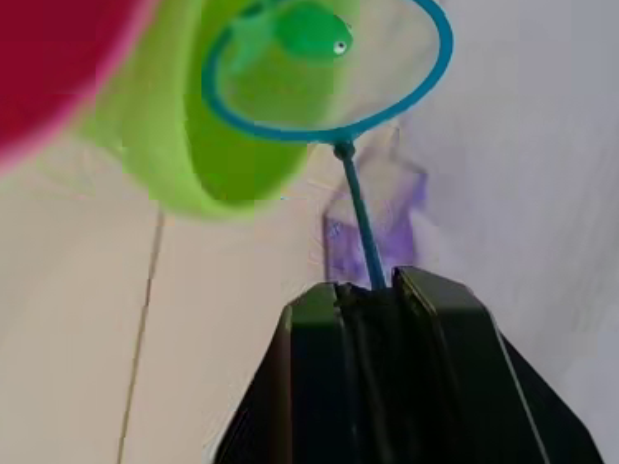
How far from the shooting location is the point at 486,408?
0.061 metres

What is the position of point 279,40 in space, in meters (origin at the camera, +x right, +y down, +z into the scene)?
(-0.010, -0.063, 0.219)

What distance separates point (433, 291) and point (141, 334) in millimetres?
344

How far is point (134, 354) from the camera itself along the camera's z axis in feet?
1.303

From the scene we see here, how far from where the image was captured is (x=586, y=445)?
0.200 ft

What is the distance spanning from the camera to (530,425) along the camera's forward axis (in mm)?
61

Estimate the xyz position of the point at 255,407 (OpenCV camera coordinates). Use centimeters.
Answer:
(-0.6, 1.8, 6.6)

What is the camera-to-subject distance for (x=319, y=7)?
0.224 metres

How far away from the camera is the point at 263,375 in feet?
0.225

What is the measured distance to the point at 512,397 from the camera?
0.063 m

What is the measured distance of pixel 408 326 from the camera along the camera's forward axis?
0.249ft
